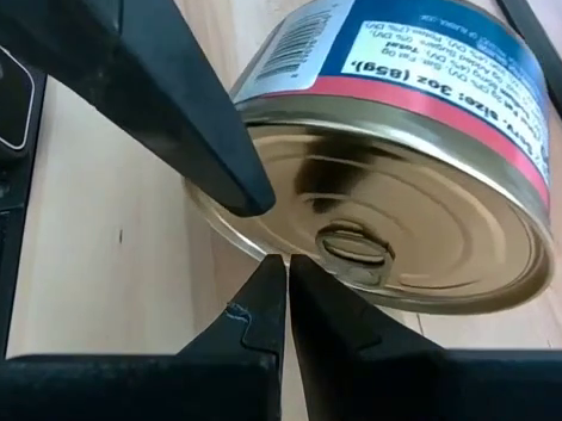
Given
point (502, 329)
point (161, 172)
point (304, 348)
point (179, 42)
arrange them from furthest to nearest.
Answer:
point (161, 172), point (502, 329), point (304, 348), point (179, 42)

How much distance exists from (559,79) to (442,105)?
134 mm

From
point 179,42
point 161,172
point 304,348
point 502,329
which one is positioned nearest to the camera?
point 179,42

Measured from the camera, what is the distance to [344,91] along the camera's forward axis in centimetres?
6.8

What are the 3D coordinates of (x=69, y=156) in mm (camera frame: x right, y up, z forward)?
(-96, 24, 169)

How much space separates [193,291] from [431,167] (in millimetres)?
100

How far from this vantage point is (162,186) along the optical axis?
0.522 feet

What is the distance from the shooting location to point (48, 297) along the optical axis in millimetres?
143

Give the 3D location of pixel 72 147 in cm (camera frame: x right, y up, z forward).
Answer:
(-9.6, 2.9, 17.1)

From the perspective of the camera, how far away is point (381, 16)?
2.98 inches

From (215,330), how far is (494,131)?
60 mm

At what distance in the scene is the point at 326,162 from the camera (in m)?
0.074

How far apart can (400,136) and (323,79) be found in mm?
17

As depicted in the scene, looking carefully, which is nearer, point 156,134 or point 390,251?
point 156,134

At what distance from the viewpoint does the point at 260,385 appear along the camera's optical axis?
0.111 feet

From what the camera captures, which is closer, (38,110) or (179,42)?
(179,42)

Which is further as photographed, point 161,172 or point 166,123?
point 161,172

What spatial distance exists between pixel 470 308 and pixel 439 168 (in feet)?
0.177

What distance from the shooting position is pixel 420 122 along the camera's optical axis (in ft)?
0.217

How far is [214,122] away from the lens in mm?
65

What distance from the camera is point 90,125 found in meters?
0.175

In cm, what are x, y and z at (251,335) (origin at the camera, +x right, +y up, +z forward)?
(-0.5, -2.0, 6.3)

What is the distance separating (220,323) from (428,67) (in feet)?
0.192
